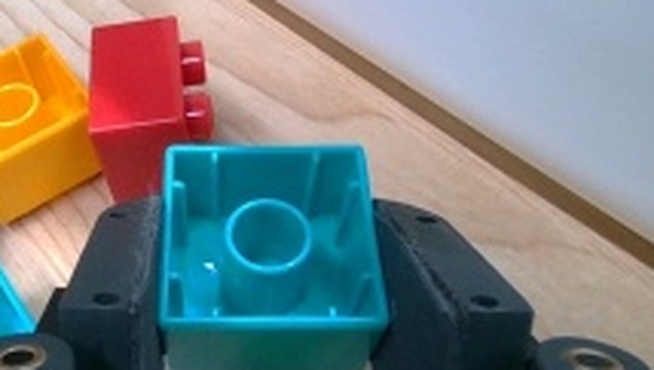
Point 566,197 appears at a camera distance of 0.15 metres.
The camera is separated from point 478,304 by 0.08 metres.
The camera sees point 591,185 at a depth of 0.14 metres.
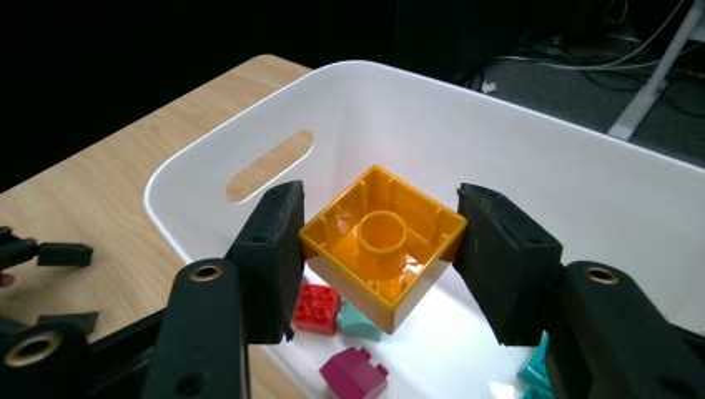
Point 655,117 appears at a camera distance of 1.43 metres.
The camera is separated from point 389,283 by 0.10 metres.
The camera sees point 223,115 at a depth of 0.51 metres.
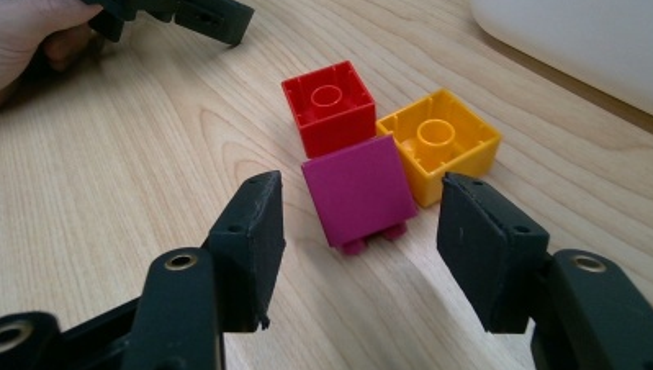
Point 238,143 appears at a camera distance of 0.17 metres.
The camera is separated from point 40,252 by 0.15 metres.
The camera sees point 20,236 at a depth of 0.16 metres.
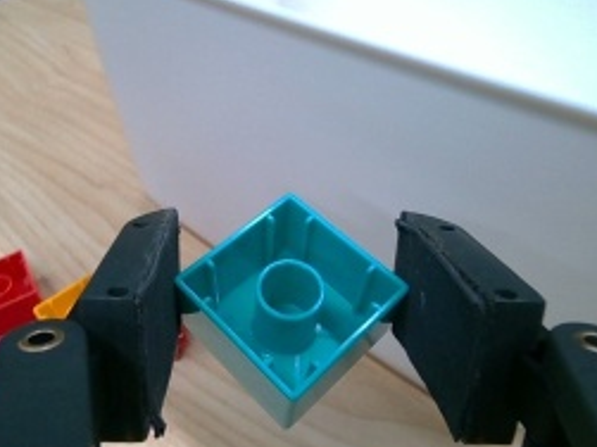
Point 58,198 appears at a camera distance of 0.31 metres.
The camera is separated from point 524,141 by 0.12 metres.
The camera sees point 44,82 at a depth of 0.40 metres.
